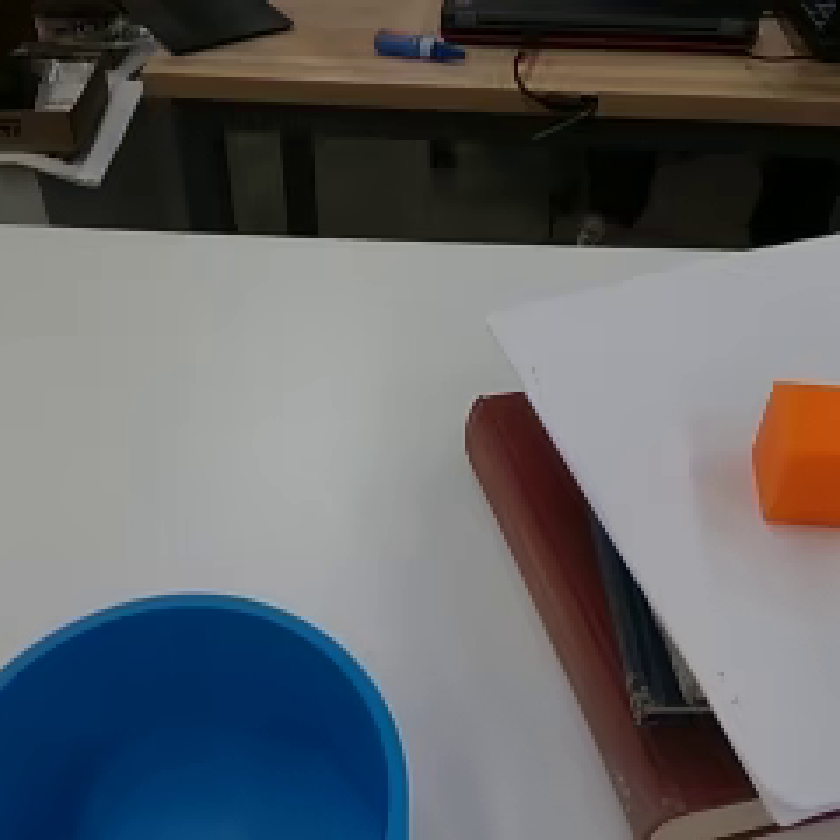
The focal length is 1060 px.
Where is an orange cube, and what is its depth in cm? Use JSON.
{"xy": [820, 456], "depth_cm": 40.7}
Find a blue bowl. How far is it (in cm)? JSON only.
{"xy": [159, 726], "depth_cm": 46.1}
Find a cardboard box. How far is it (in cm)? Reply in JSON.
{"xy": [12, 89], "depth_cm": 160.8}
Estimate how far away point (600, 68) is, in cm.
124.8
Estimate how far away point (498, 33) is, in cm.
128.7
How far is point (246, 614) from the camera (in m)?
0.412
